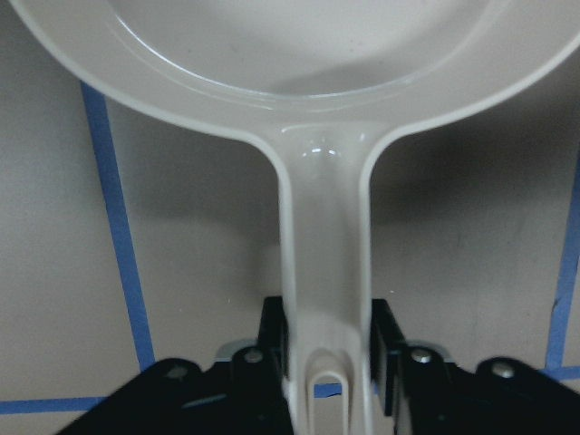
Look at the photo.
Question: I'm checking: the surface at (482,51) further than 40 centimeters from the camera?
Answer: no

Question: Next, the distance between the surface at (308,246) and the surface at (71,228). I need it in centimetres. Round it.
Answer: 14 centimeters

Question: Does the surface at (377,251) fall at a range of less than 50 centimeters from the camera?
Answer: yes

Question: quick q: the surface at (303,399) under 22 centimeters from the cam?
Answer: yes

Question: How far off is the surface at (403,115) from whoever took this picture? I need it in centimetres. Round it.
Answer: 16 centimeters

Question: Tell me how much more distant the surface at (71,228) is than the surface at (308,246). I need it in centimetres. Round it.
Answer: 6 centimeters

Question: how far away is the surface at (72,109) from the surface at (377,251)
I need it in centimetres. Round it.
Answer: 17 centimeters

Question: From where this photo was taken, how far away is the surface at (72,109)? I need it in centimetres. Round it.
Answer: 20 centimeters

